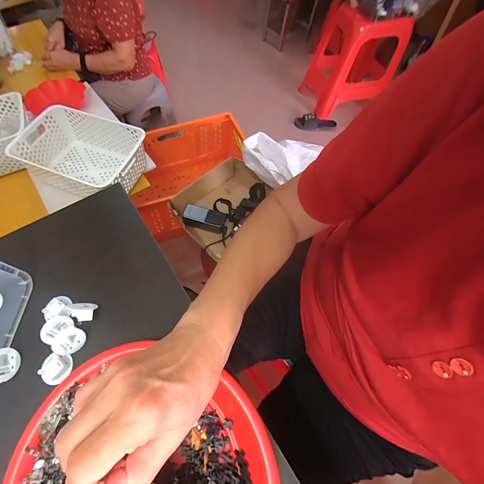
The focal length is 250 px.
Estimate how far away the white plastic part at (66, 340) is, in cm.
28.4
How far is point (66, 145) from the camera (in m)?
0.64
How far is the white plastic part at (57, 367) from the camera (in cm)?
27.5
